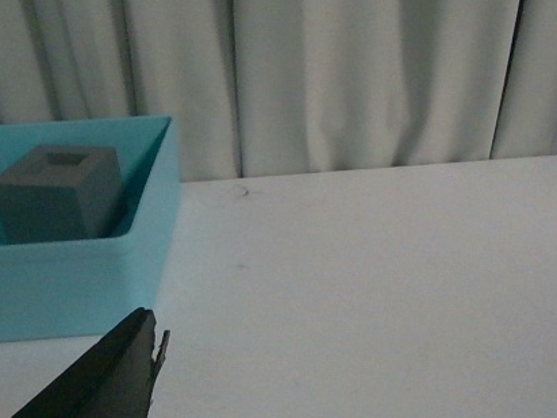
[INFO] point (395,27) range from camera: 0.604 metres
[INFO] point (495,242) depth value: 0.559 metres
[INFO] farther from viewpoint point (513,30) vs point (434,306): Point (513,30)
[INFO] camera range to point (14,45): 0.574 metres
[INFO] depth to point (262,209): 0.636 metres
[INFO] measured distance point (395,27) to point (495,242): 0.266 metres
[INFO] viewer distance to point (183,68): 0.605 metres
[INFO] straight-line distance point (513,30) to point (262,209): 0.353 metres
